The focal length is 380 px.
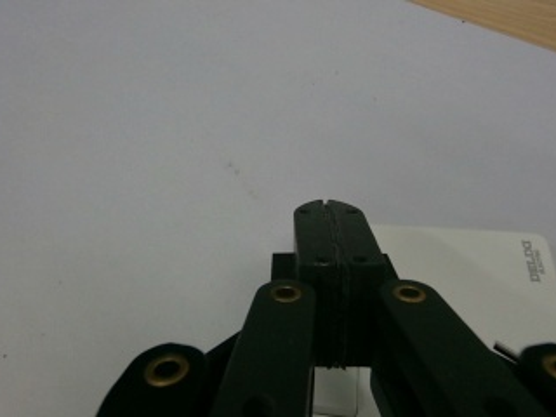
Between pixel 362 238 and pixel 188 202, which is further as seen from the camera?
pixel 188 202

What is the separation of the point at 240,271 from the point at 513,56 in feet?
0.64

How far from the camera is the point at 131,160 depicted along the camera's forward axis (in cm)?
20.0

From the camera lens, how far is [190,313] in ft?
0.49

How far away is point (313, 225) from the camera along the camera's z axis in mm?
97

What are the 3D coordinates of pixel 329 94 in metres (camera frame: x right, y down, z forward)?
(0.029, -0.064, 0.210)

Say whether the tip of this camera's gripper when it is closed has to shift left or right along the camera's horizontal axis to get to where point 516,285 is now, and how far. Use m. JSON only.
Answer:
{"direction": "right", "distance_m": 0.062}

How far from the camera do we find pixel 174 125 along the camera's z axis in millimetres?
212

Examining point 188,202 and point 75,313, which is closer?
point 75,313

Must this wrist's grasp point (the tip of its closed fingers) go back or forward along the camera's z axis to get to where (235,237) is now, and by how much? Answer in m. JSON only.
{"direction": "forward", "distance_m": 0.055}

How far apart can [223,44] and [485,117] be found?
0.546 ft

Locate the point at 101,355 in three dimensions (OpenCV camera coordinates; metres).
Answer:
(-0.067, 0.056, 0.145)

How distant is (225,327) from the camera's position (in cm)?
14.5

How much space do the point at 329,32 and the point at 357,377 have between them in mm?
220

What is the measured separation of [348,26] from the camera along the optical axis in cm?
24.3

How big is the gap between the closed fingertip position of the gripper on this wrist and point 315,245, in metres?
0.03

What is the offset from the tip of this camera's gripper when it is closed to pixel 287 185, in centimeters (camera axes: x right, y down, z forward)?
(-0.9, -1.8, 6.7)

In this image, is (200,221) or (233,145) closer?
(200,221)

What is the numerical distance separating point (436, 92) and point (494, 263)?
0.12 m

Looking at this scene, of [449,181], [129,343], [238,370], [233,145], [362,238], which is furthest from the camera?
[233,145]

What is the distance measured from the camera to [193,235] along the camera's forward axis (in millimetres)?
170

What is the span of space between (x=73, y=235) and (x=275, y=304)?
5.69 inches

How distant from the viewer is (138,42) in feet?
0.86

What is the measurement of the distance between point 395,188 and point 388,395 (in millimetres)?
115

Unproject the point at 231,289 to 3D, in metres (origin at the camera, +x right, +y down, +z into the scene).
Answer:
(-0.018, 0.033, 0.153)

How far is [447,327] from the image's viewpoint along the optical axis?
0.06 meters

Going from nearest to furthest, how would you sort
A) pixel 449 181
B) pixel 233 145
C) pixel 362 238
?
pixel 362 238 → pixel 449 181 → pixel 233 145
